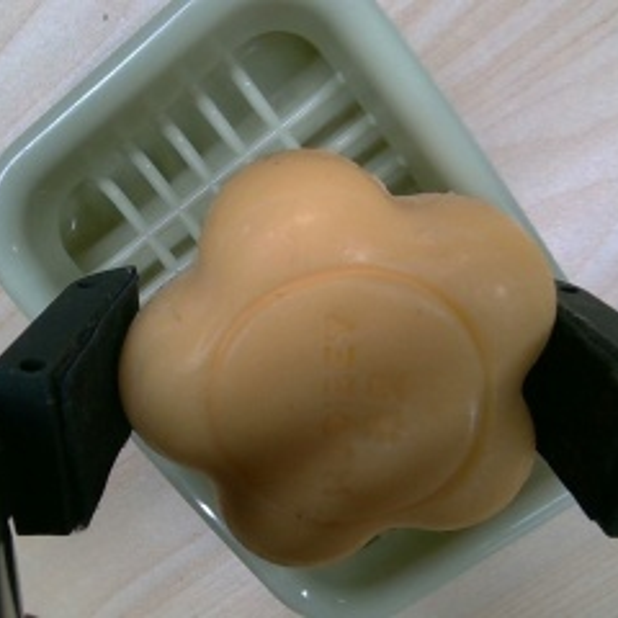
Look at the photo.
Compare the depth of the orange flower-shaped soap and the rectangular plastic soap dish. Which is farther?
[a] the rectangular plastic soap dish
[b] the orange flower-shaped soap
[a] the rectangular plastic soap dish

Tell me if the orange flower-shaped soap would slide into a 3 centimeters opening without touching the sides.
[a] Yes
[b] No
[b] No

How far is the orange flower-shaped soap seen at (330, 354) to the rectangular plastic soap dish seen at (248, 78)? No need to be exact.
7 centimeters

